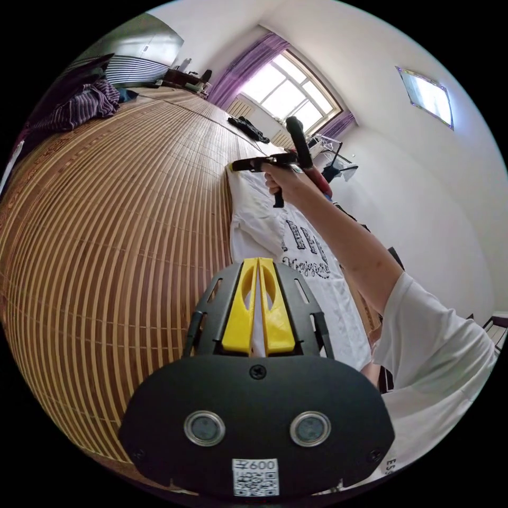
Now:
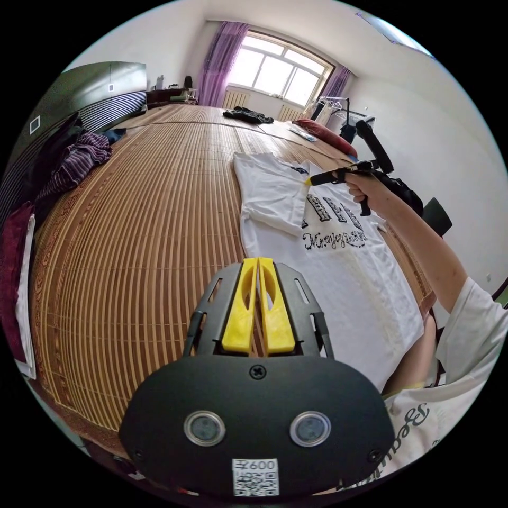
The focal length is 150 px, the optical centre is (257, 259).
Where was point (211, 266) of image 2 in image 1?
[199, 268]
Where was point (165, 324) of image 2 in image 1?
[141, 327]
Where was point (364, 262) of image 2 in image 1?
[328, 292]
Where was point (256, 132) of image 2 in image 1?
[254, 148]
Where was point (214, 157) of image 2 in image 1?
[213, 158]
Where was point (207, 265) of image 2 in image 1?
[195, 265]
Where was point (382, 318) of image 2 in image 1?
[339, 343]
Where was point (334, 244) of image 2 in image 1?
[306, 272]
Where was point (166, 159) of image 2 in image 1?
[169, 139]
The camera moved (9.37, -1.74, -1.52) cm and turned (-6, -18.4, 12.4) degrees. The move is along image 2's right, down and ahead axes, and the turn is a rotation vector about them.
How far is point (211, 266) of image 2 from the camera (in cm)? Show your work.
Same point in image 1: (199, 268)
Lens distortion: small
Corrected for the turn = (199, 268) rotated by (6, 18.4, -12.4) degrees = (251, 259)
Parallax in x = 251 - 211 = 40 px
Pixels from centre = 251 - 257 = -6 px
Depth = (focal length · move right - pixels from centre · move ahead) / parallax = (150 · 9.37 - (-6) · (-1.52)) / 40 = (1405.5 - 9.12) / 40 = 1396.38 / 40 = 34.9 cm
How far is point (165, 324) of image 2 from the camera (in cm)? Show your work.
Same point in image 1: (141, 327)
Lens distortion: too large to triangulate
Depth by eye ≈ 25.3 cm
